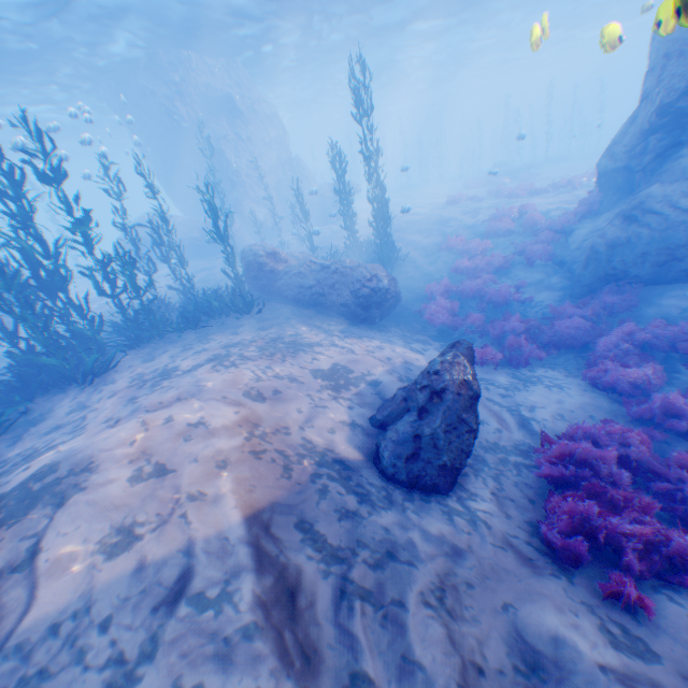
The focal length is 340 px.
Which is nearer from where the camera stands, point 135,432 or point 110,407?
point 135,432

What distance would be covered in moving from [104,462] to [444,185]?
151 feet

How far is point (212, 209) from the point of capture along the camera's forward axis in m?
12.1

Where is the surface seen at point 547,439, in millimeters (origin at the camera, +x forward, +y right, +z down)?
(6172, 3655, 1707)

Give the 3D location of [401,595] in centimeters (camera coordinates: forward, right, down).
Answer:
(321, 54, 235)

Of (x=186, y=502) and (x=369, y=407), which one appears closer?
(x=186, y=502)

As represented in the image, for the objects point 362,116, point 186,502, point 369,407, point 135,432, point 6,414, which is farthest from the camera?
point 362,116

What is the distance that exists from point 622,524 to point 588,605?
104 centimetres

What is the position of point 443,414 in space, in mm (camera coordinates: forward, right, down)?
(5168, 1494, 1058)

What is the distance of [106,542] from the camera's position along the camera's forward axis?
323 cm

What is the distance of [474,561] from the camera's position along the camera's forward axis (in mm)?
3834

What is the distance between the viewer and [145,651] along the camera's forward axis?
8.09ft

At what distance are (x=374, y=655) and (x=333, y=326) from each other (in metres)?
8.75

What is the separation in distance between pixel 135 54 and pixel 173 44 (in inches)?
98.3

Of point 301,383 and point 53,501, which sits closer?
point 53,501

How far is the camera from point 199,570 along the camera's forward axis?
308cm

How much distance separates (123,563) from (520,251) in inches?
657

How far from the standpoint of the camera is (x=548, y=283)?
1288 centimetres

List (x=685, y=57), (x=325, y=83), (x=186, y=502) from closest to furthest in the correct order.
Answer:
(x=186, y=502) → (x=685, y=57) → (x=325, y=83)

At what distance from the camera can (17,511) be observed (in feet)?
12.3

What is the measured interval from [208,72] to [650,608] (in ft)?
109

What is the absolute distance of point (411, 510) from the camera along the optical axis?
14.6 ft

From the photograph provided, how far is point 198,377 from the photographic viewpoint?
702 cm
